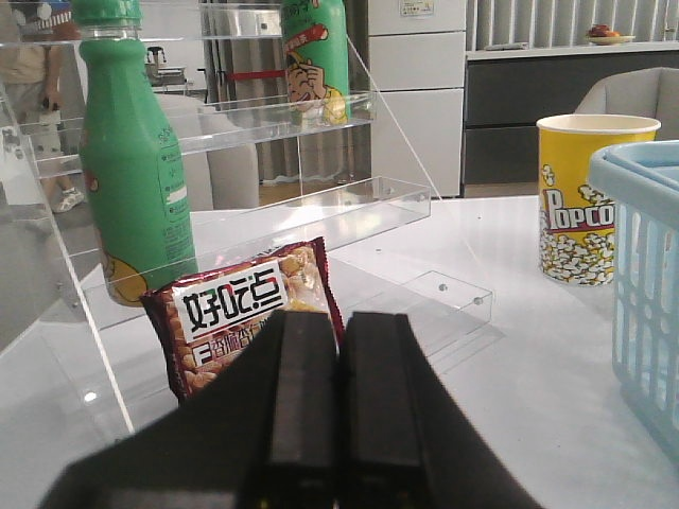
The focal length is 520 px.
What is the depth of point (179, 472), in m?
0.062
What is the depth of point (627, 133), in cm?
51.1
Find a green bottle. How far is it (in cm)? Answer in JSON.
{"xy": [131, 154], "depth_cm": 34.1}
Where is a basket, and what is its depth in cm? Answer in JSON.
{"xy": [638, 174], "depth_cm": 31.9}
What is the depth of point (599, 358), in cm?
45.7
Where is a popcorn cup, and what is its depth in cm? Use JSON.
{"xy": [576, 212], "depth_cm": 55.8}
